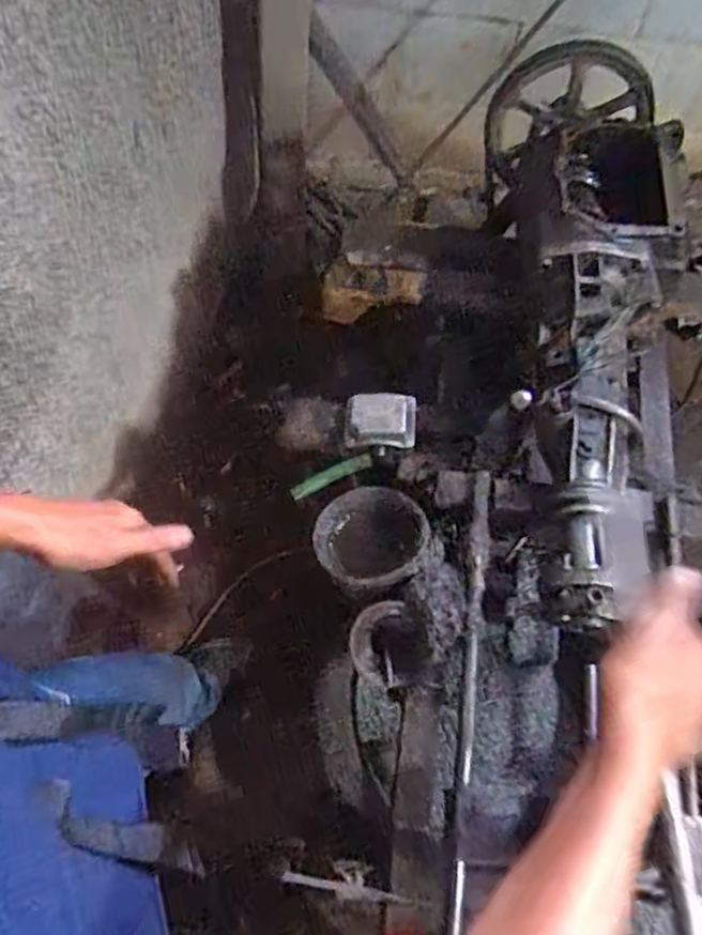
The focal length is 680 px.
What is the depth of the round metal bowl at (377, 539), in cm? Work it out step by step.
Edge pixels: (311, 539), (429, 539)
Actual span ≈ 13.6 cm
Span in the image = 429 − 311 = 118 px
Depth = focal length × actual span / span in the image = 680 × 13.6 / 118 = 78.4 cm
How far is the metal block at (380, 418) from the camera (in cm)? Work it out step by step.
Edge pixels: (344, 421), (416, 421)
Actual span ≈ 9.2 cm
Span in the image = 416 − 344 = 72 px
Depth = focal length × actual span / span in the image = 680 × 9.2 / 72 = 86.9 cm
